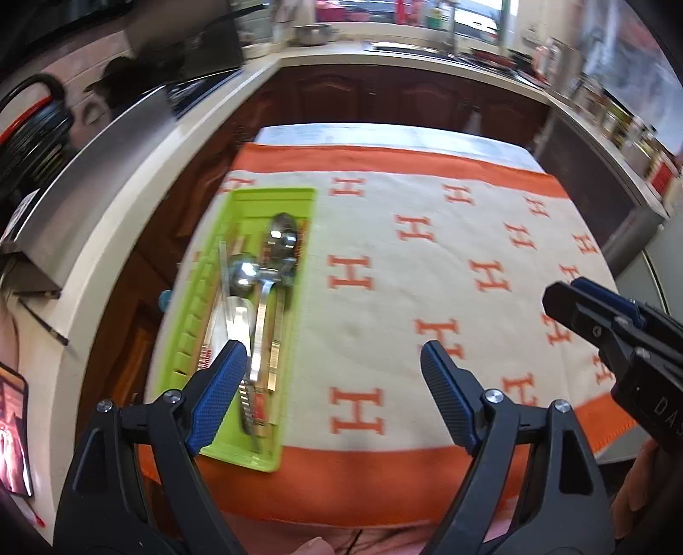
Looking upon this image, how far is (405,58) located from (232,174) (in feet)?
2.450

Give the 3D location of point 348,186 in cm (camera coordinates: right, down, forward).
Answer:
(1.9, -12.0, 37.0)

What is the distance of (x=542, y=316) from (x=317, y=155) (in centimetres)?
41.9

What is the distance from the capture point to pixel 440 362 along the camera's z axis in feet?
0.308

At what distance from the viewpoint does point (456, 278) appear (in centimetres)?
27.9

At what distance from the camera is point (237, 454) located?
0.569 feet

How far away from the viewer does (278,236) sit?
29.7cm

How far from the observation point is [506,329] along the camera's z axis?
0.240 metres

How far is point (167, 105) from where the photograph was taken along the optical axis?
316 mm

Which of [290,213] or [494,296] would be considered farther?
[290,213]

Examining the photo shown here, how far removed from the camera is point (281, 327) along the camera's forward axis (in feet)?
0.823

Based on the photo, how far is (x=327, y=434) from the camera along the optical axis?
0.634 feet

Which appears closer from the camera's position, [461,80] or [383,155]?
[383,155]

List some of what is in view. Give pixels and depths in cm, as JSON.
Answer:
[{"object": "orange-and-cream cloth", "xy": [448, 273], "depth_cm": 28.3}, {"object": "kitchen counter", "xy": [141, 179], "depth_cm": 26.6}, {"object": "green utensil tray", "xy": [273, 194], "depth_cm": 31.2}]

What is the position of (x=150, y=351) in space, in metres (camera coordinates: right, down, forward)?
(-0.270, 0.121, 0.300)

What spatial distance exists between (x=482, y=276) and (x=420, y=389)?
0.157 m

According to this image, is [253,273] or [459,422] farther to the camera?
[253,273]

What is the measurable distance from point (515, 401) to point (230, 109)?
66.5 cm
